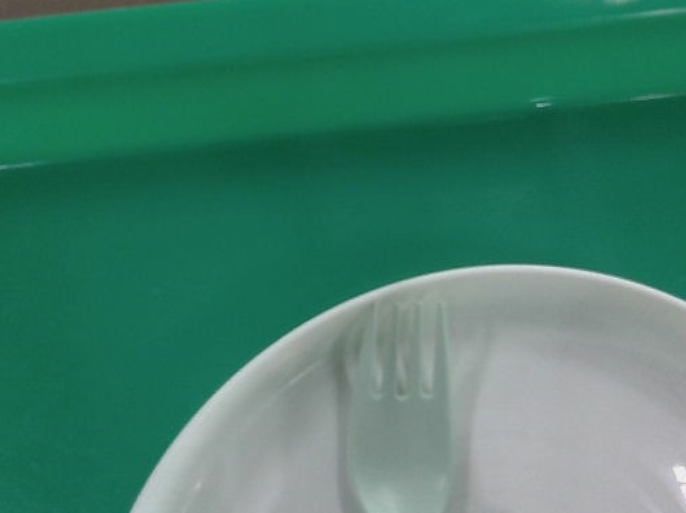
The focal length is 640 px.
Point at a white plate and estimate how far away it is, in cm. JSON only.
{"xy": [627, 428], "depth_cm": 15.8}
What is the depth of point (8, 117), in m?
0.143
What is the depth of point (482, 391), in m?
0.156
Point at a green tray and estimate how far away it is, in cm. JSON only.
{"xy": [156, 184], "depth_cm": 16.3}
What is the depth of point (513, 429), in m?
0.156
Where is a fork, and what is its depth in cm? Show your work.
Position in the image: (398, 464)
Endpoints: (347, 434), (451, 434)
Apparent span = 451 - 347 = 104 px
Actual span: about 2.5 cm
Depth = focal length * actual span / apparent span = 640 * 2.5 / 104 = 15.4 cm
